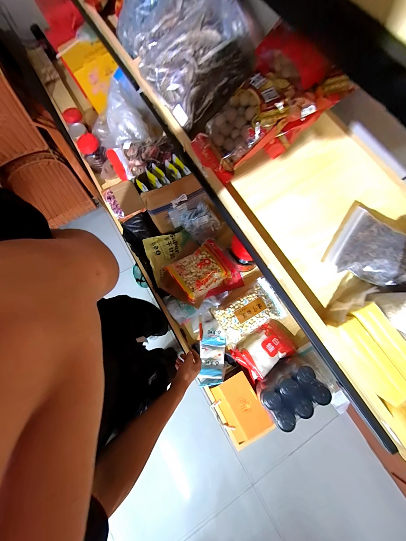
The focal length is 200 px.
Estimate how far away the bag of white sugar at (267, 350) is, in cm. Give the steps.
Opposite edges: (241, 366), (286, 329)
Actual size ≈ 21.4 cm
Size in pixels = √((286 - 241)² + (366 - 329)²) = 58 px
Depth = focal length × actual size / size in pixels = 200 × 21.4 / 58 = 73.8 cm
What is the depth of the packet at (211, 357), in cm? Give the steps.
Opposite edges: (214, 319), (210, 386)
Actual size ≈ 25.4 cm
Size in pixels = √((214 - 210)² + (386 - 319)²) = 67 px
Depth = focal length × actual size / size in pixels = 200 × 25.4 / 67 = 75.8 cm
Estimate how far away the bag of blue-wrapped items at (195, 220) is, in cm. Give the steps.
Opposite edges: (183, 203), (208, 238)
Actual size ≈ 17.4 cm
Size in pixels = √((208 - 183)² + (238 - 203)²) = 43 px
Depth = focal length × actual size / size in pixels = 200 × 17.4 / 43 = 80.9 cm
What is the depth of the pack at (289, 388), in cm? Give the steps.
Opposite edges: (274, 365), (312, 417)
Actual size ≈ 20.7 cm
Size in pixels = √((312 - 274)² + (417 - 365)²) = 64 px
Depth = focal length × actual size / size in pixels = 200 × 20.7 / 64 = 64.7 cm
